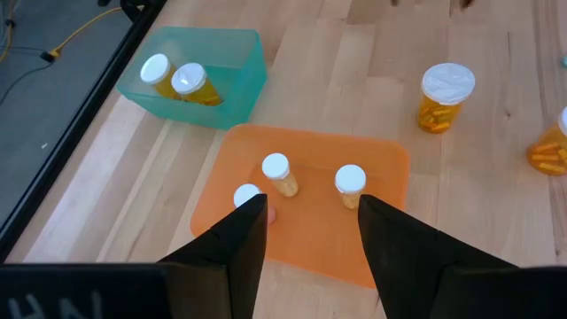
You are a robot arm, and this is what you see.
For this image, is the camera closer to pixel x=553, y=74 or not, when compared with pixel x=103, y=221? Reply YES or NO.
YES
nearer the camera? pixel x=184, y=127 or pixel x=509, y=95
Pixel x=509, y=95 is in front.
Along the viewing direction, how far away is pixel x=402, y=18?
About 42.1 centimeters from the camera.
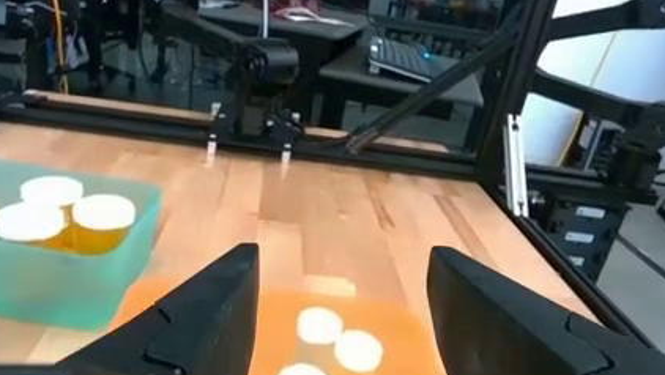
For this image, is the camera closer to pixel x=197, y=323 or not, when compared with pixel x=471, y=219? Reply YES or NO.
YES
nearer the camera? pixel x=142, y=328 or pixel x=153, y=270
Pixel x=142, y=328 is in front.
Along the viewing direction, how far away is pixel x=41, y=120?
About 71.9 centimeters from the camera.
